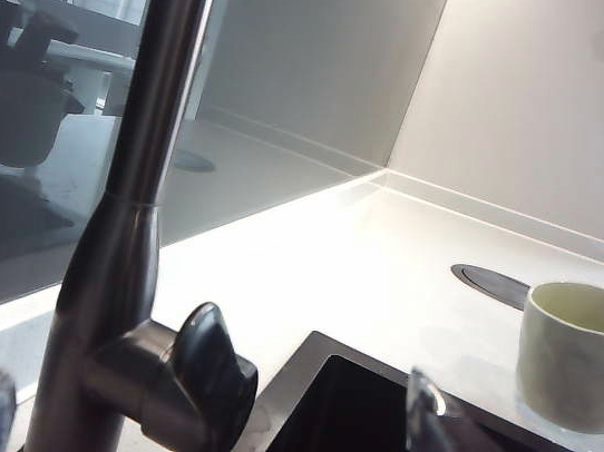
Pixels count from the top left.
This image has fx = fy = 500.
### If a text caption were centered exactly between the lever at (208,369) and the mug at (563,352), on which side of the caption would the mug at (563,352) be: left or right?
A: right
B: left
A: right

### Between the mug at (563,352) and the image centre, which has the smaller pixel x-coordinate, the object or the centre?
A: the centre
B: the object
A: the centre

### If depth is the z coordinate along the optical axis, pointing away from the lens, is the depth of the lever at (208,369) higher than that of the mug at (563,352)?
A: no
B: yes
A: no

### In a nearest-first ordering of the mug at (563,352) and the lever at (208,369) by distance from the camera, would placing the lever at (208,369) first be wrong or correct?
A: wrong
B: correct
B: correct

